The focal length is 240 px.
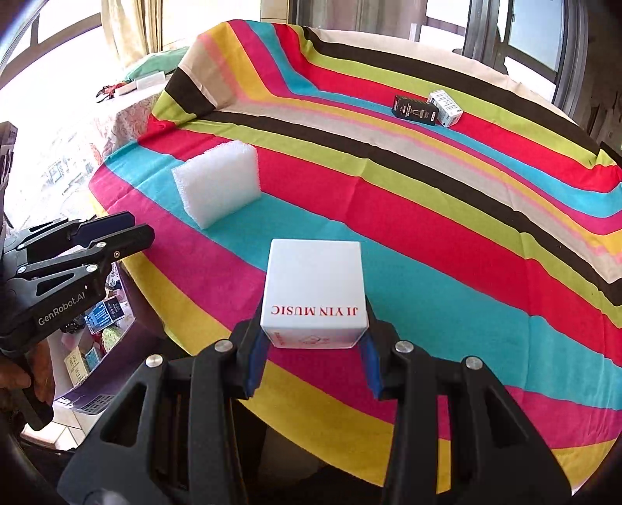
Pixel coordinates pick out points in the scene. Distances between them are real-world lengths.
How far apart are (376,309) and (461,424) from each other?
8.6 cm

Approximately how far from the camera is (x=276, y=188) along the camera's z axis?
198mm

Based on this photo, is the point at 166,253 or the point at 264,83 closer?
the point at 166,253

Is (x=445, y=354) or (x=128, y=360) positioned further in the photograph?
(x=128, y=360)

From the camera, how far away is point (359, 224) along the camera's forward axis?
0.575 ft

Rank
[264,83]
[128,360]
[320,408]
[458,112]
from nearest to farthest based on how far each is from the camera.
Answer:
1. [320,408]
2. [128,360]
3. [458,112]
4. [264,83]

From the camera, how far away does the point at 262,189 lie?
0.197 m

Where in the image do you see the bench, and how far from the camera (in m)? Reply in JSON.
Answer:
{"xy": [447, 241], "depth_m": 0.170}

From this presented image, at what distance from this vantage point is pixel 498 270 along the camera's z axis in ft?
0.502

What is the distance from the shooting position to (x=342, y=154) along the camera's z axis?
9.80 inches

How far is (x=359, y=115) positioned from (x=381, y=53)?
0.724ft

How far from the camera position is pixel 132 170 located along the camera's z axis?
22.2cm

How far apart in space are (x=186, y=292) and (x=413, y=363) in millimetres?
127

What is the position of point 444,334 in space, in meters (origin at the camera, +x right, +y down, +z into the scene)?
(0.076, 0.054, 0.119)

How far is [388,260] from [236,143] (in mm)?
138

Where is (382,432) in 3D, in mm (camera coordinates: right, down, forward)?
(32, 89, 83)

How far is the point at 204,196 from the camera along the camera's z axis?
15.1cm

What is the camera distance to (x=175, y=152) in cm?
24.5
